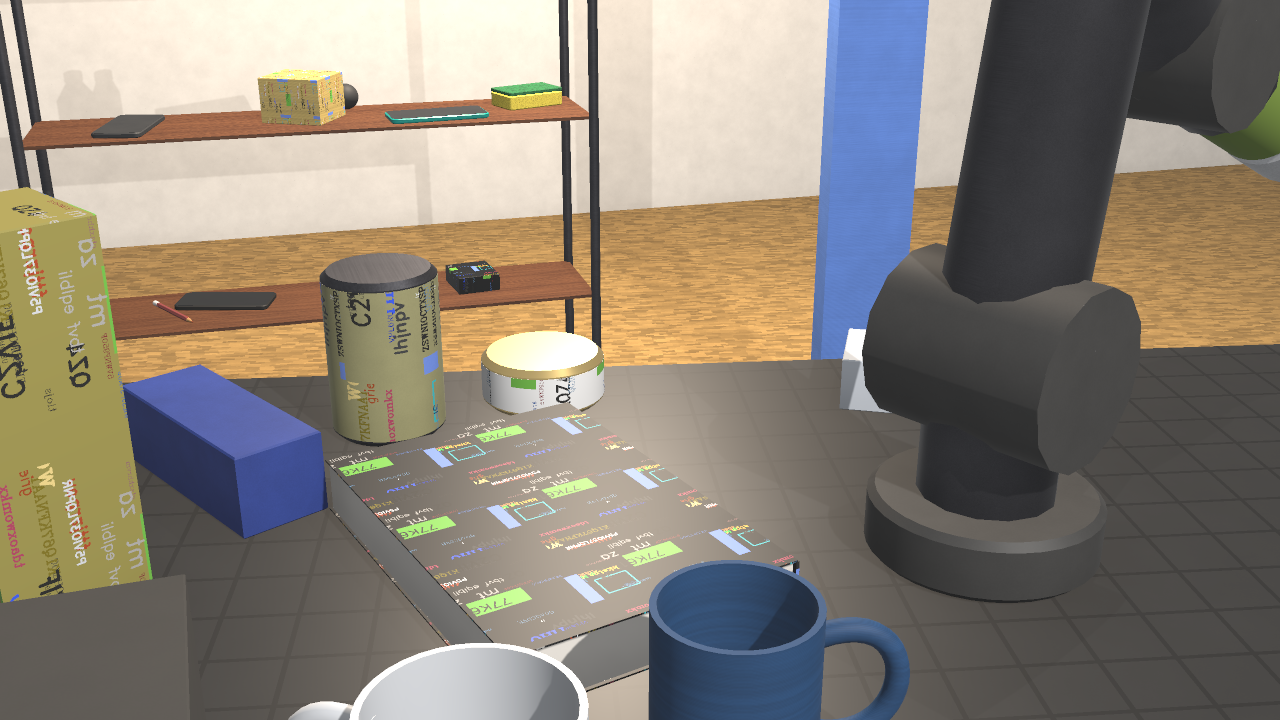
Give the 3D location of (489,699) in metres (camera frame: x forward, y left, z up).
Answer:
(0.496, 0.057, -0.129)

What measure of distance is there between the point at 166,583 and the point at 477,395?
436mm

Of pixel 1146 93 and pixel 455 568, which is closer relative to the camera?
pixel 455 568

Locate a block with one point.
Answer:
(226, 449)

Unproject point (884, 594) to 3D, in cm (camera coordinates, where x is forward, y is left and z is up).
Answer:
(67.3, -12.6, -12.1)

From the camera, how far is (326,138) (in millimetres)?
3675

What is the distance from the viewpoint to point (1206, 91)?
0.739 m

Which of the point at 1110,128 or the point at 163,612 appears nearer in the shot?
the point at 163,612

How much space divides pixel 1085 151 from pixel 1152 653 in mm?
241

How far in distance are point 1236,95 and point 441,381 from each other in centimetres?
51.4

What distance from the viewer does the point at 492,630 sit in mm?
584

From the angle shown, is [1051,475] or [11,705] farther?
[1051,475]

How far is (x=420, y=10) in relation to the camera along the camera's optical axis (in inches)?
142.76

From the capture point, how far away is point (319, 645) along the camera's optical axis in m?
0.630

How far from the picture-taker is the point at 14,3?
6.631 ft

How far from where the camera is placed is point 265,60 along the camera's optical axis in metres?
3.557

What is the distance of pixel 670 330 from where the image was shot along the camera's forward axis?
299.2 centimetres

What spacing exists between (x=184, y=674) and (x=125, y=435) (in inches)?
8.70

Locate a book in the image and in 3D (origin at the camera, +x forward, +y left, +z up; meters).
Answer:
[536, 535], at (0.665, 0.053, -0.089)
